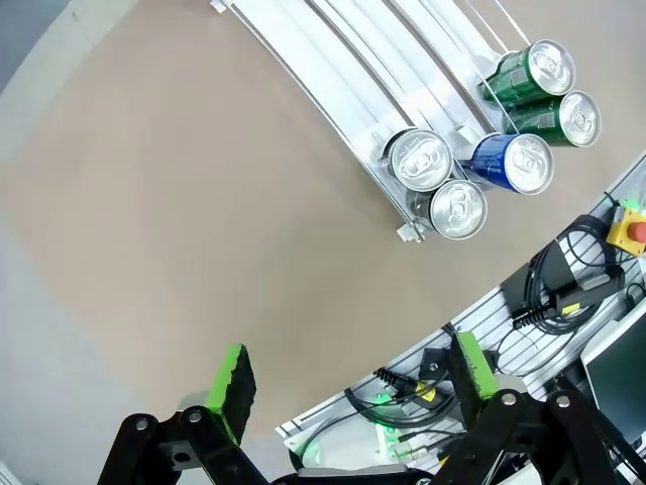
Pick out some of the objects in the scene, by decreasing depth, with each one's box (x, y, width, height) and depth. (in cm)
1. metal can rack: [212, 0, 301, 241]; 37.9 cm
2. silver soda can: [409, 180, 79, 59]; 29.5 cm
3. silver soda can: [386, 128, 67, 64]; 28.7 cm
4. blue soda can: [455, 133, 99, 62]; 26.8 cm
5. green soda can: [505, 91, 96, 57]; 25.4 cm
6. green soda can: [478, 39, 97, 68]; 24.7 cm

